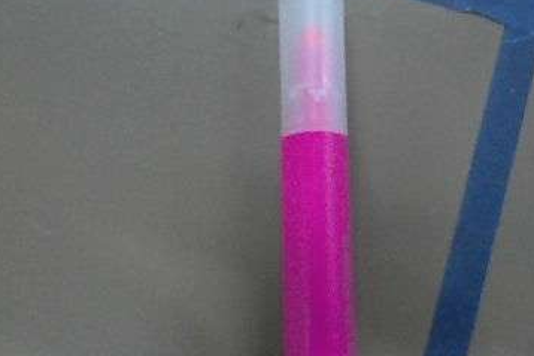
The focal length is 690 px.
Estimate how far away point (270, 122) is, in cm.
16.6
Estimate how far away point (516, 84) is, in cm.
17.1
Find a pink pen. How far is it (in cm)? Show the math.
Position in the image: (316, 192)
Edge pixels: (284, 257), (351, 255)
Apparent span = √((351 − 284)² + (257 − 255)²) = 67 px
Physical span ≈ 1.5 cm
Depth = focal length × physical span ÷ apparent span = 690 × 1.5 ÷ 67 = 15.4 cm
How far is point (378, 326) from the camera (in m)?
0.162
